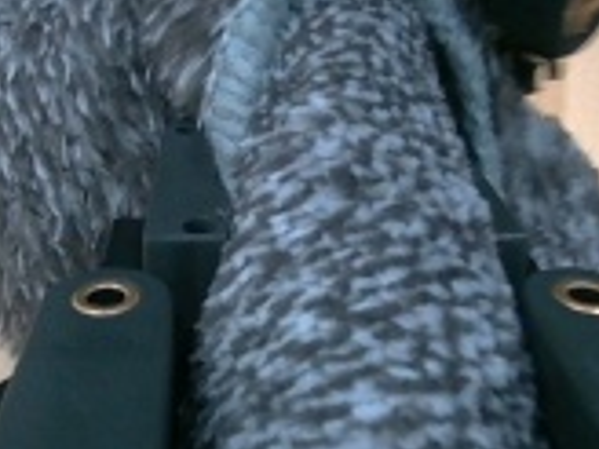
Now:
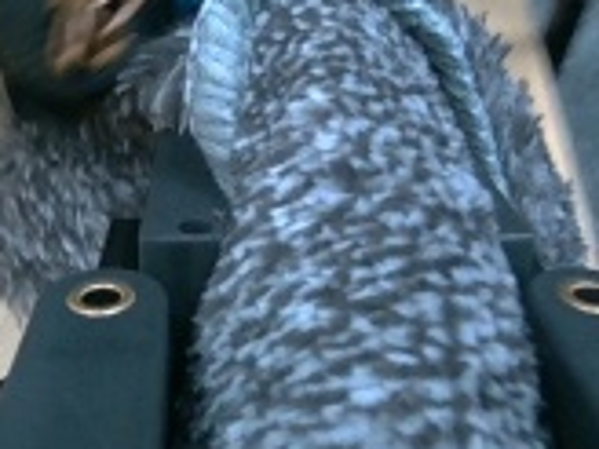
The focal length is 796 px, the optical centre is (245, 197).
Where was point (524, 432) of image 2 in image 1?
on the gripper
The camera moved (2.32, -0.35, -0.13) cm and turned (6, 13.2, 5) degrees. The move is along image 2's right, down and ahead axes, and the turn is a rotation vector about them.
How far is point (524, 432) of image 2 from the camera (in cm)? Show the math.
In image 1: it moves with the camera, so can't triangulate
Depth ≈ 6.6 cm
